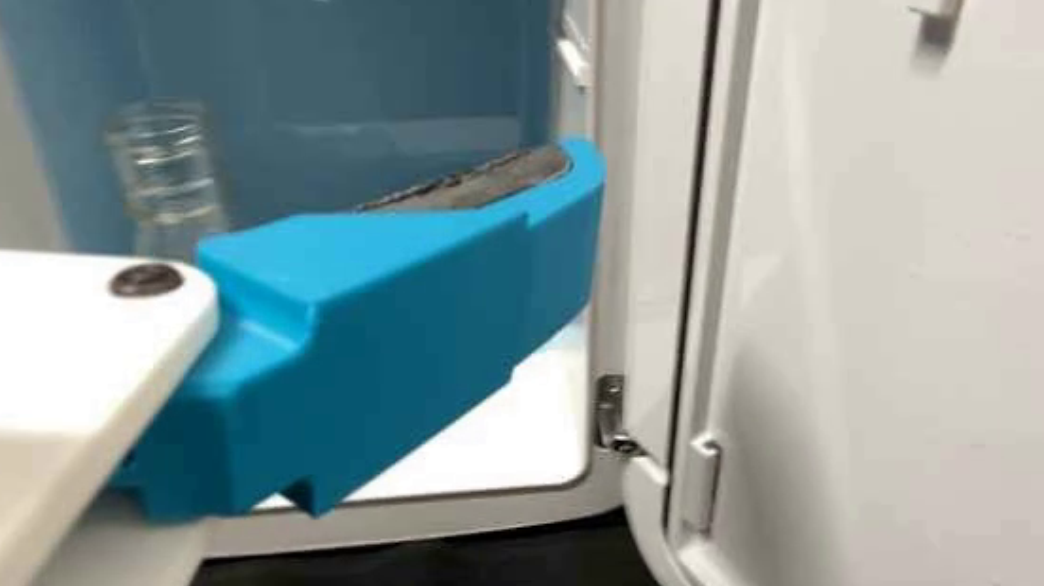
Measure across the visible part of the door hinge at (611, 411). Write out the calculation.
True span ≈ 2.9 cm
Opposite edges: (602, 375), (621, 452)
Span in pixels = sqrt((621 - 602)^2 + (452 - 375)^2) = 79 px
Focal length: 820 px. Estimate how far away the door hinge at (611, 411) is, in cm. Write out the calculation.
Depth = focal length * true span / span in pixels = 820 * 2.9 / 79 = 30.1 cm
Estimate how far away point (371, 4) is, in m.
0.427
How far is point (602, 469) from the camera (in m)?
0.330
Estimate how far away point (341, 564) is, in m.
0.331
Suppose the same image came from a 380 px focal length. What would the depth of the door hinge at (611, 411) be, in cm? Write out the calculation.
Depth = focal length * true span / span in pixels = 380 * 2.9 / 79 = 13.9 cm
